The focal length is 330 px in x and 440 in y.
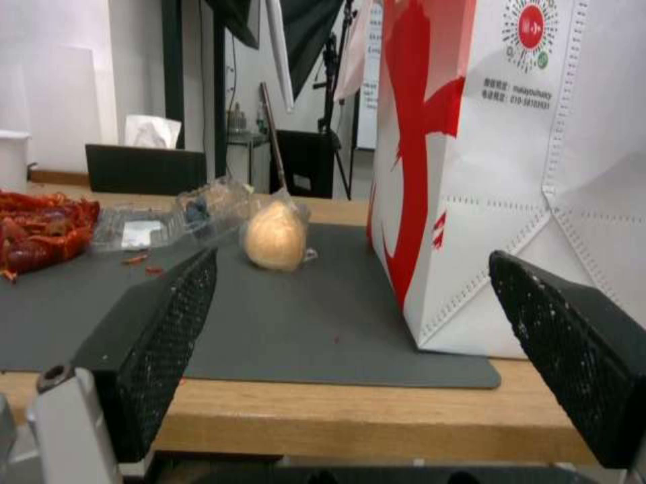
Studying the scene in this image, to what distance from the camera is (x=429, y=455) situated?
0.21m

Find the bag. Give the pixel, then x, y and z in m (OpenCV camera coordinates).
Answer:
[511,176], at (0.140, -0.037, 0.242)

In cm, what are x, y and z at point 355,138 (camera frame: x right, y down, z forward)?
(24.9, -62.0, 257.9)

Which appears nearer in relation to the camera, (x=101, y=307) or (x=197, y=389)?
(x=197, y=389)

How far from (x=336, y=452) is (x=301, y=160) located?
2657 mm

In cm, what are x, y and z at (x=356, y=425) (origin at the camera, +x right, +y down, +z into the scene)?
(2.0, 8.5, 20.3)

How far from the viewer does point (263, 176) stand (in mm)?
2500

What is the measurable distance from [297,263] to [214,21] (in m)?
1.18

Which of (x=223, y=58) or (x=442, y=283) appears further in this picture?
(x=223, y=58)

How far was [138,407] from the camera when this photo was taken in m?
0.08

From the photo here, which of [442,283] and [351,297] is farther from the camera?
[351,297]

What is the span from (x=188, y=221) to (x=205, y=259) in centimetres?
42.7

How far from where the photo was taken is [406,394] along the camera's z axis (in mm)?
226

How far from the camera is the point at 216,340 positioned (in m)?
0.27

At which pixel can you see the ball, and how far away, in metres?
[275,234], 0.406 metres

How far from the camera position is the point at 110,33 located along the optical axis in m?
0.78

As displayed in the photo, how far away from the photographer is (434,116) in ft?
0.83

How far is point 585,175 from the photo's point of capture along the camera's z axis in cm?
24.3

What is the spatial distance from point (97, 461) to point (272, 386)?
0.17 metres
